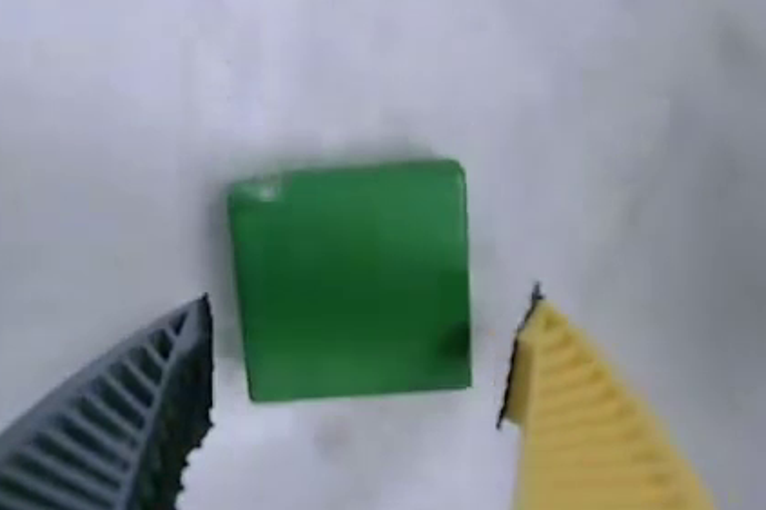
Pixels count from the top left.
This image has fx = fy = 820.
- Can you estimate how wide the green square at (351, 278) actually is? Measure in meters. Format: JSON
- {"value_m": 0.036}
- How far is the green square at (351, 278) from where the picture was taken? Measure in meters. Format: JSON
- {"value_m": 0.124}
